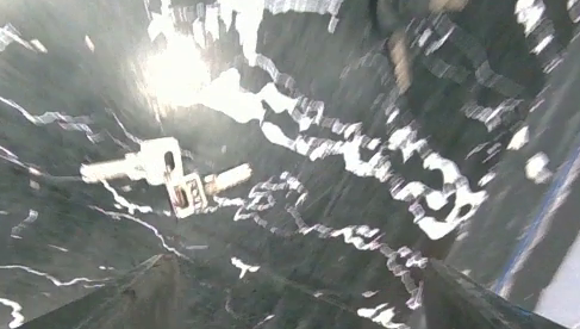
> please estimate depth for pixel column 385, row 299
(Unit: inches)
12.3 inches
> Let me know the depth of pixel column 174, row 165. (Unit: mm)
232 millimeters
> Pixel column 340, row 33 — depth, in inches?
10.1 inches
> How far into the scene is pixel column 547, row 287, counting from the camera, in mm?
391 millimeters
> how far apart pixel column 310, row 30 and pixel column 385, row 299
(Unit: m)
0.168 meters
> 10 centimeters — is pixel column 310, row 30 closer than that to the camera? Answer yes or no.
no
